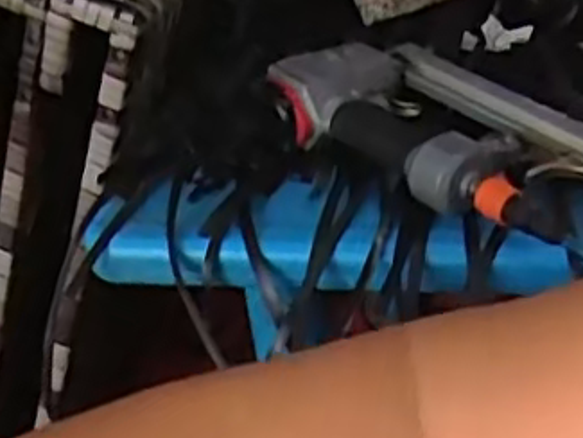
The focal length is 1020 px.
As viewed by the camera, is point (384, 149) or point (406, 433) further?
point (384, 149)

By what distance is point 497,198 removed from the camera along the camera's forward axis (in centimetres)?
66.6

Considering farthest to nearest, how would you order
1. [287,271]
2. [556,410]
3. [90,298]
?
[90,298], [287,271], [556,410]

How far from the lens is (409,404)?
0.304 m

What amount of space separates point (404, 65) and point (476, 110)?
7.9 centimetres

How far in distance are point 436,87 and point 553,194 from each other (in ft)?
0.498

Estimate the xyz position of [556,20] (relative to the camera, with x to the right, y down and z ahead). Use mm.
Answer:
(233, -174, 872)

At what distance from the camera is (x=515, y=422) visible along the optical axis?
28.6 cm

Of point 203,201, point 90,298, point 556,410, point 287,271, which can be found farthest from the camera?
point 90,298

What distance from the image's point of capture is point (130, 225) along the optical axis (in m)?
0.753

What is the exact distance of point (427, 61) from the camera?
2.685ft

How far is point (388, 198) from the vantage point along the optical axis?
717 millimetres

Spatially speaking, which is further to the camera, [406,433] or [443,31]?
[443,31]

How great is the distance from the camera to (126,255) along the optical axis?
73.9 cm

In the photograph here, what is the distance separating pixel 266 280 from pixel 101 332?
0.232m

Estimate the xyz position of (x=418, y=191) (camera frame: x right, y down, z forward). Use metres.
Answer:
(0.088, -0.019, 0.698)

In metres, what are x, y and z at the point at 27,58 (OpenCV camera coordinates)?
(-0.191, -0.117, 0.755)

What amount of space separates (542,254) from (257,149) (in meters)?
0.243

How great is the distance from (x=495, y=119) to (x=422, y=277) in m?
0.150

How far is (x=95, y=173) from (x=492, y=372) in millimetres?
530

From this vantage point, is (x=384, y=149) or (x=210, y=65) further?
(x=210, y=65)

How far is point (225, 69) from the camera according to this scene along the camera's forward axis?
0.853 meters

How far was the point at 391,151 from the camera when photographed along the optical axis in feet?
2.498
